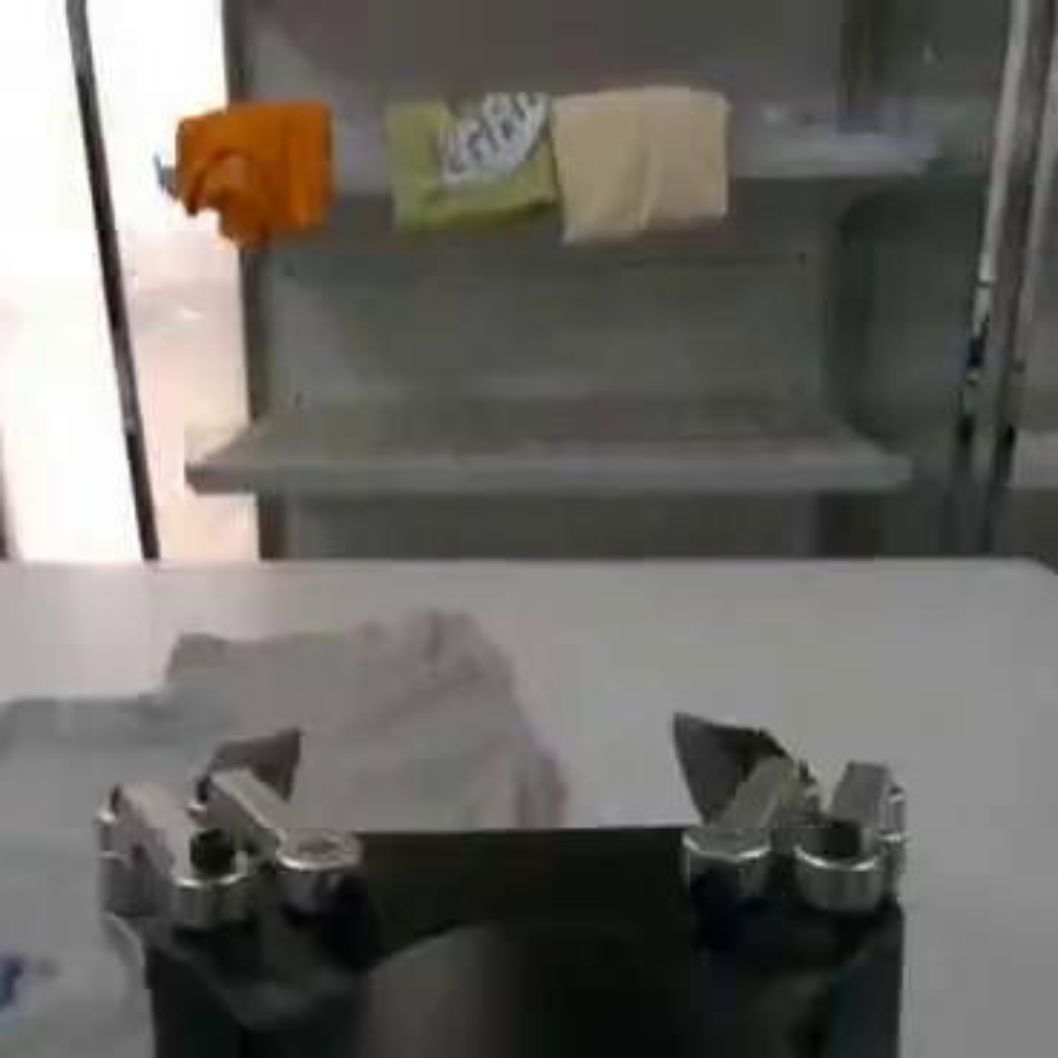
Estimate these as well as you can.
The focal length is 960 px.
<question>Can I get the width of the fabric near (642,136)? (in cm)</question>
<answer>around 18.6 centimeters</answer>
